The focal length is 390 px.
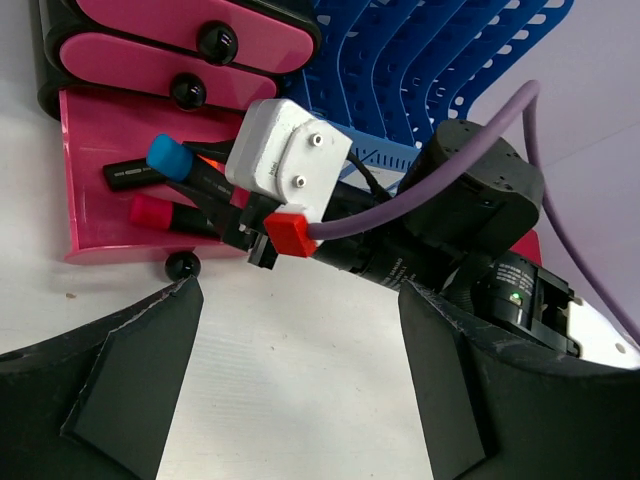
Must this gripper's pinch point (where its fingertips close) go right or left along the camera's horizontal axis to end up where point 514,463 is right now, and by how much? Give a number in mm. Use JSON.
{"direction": "right", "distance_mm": 41}

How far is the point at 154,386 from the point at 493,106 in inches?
33.95

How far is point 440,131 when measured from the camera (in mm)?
201

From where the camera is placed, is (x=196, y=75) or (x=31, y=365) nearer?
(x=31, y=365)

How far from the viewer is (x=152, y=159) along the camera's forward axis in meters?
0.276

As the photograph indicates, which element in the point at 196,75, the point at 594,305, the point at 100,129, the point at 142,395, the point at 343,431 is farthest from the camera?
the point at 594,305

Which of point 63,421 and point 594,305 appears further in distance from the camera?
point 594,305

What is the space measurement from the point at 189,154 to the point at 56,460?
0.245 metres

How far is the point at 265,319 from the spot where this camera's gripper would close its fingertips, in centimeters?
26.7

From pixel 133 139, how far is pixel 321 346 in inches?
11.27

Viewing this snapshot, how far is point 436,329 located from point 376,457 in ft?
1.275

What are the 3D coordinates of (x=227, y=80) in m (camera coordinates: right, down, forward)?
(-0.074, -0.143, 0.342)

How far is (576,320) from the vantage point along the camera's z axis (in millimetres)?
248

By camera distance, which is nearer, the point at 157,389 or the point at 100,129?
the point at 157,389

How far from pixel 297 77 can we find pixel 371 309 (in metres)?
0.289

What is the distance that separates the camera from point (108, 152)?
352 millimetres

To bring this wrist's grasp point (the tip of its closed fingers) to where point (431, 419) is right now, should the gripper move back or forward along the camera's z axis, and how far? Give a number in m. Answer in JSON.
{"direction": "back", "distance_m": 0.039}

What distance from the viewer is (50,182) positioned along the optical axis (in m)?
0.326

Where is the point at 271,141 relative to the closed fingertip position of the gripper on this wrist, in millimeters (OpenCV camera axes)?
(-12, -59, 12)

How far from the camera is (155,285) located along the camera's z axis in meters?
0.349

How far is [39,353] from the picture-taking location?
0.255ft

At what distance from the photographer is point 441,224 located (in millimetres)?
214

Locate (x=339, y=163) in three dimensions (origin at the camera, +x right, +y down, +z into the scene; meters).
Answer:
(0.012, -0.037, 0.181)

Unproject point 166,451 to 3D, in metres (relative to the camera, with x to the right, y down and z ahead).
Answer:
(-0.116, 0.165, 0.310)

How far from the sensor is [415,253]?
0.798 feet

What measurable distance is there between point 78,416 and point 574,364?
0.304 feet

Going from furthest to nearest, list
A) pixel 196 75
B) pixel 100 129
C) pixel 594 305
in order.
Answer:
1. pixel 594 305
2. pixel 100 129
3. pixel 196 75
